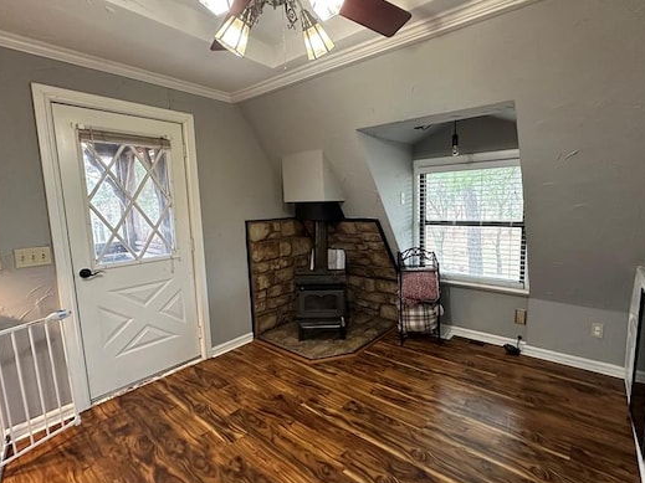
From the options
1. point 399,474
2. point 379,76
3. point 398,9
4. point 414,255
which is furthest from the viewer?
point 414,255

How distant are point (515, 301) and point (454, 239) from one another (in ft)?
2.60

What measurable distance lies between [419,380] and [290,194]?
2062mm

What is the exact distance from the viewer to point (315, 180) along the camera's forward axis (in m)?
3.14

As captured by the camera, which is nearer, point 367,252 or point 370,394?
point 370,394

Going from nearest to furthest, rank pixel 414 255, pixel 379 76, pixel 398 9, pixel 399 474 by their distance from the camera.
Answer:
pixel 398 9, pixel 399 474, pixel 379 76, pixel 414 255

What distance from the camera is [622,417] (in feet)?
6.48

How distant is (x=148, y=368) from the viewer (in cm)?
277

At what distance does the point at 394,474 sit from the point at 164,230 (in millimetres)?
2341

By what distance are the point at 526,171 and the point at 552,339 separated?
153cm

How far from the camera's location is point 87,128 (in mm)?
2330

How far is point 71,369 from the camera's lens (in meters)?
2.35

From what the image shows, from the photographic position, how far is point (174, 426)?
221 centimetres

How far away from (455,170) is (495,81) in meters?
1.40

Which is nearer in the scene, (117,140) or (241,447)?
(241,447)

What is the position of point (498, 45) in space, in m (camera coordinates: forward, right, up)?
(1.66, 0.92, 1.02)

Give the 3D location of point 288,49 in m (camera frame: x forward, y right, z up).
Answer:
(2.22, -0.21, 1.28)

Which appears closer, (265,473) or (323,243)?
(265,473)

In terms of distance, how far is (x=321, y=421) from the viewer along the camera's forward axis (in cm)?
215

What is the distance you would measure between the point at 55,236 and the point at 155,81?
1.30m

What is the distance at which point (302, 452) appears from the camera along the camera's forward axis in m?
1.90

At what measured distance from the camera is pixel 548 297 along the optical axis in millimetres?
2674

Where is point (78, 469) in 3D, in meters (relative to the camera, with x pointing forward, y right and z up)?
(1.90, -1.30, -1.23)
